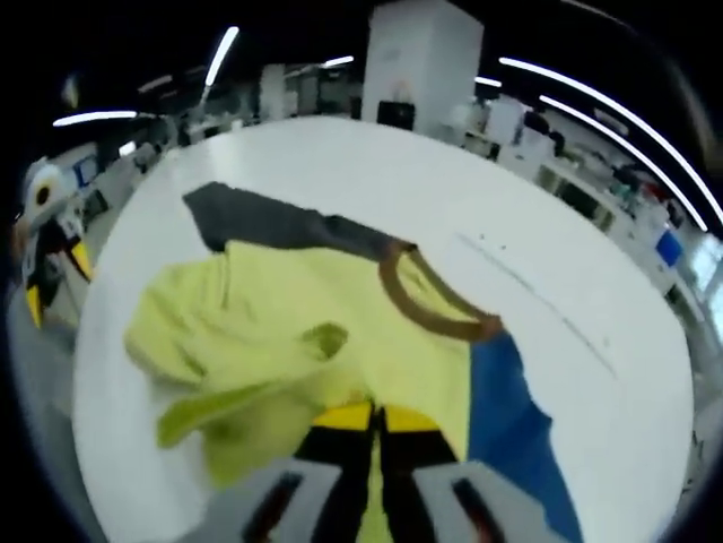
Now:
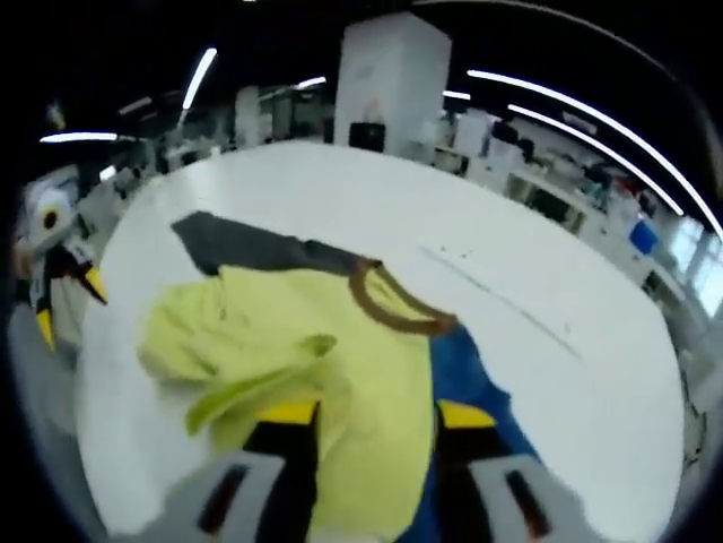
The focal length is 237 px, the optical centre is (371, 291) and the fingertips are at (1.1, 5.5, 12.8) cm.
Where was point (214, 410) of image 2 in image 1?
[191, 421]
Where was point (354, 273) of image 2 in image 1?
[385, 258]
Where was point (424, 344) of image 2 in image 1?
[464, 351]
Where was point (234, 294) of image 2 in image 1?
[239, 276]
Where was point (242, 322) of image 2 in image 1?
[244, 312]
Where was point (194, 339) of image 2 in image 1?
[184, 332]
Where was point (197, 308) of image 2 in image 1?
[195, 292]
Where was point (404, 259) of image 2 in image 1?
[441, 245]
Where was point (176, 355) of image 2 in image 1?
[164, 349]
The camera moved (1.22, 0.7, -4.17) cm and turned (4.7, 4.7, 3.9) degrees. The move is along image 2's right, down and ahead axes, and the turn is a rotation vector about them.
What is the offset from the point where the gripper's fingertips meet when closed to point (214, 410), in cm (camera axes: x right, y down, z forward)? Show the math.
In image 1: (191, 421)
Lens distortion: too large to triangulate
Depth ≈ 12.5 cm
Right of the camera ≈ -11.1 cm
Down from the camera ≈ 8.4 cm
From the fingertips = (right, down, depth) − fingertips = (-11.1, 8.4, 12.5) − (1.1, 5.5, 12.8) = (-12.2, 2.9, -0.3) cm
Between the fingers? no
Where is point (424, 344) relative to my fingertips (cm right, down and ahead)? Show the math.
In image 1: (464, 351)
Lens distortion: too large to triangulate
Depth ≈ 21.4 cm
Right of the camera ≈ 4.9 cm
Down from the camera ≈ 5.0 cm
From the fingertips = (right, down, depth) − fingertips = (4.9, 5.0, 21.4) − (1.1, 5.5, 12.8) = (3.8, -0.5, 8.6) cm
Between the fingers? no
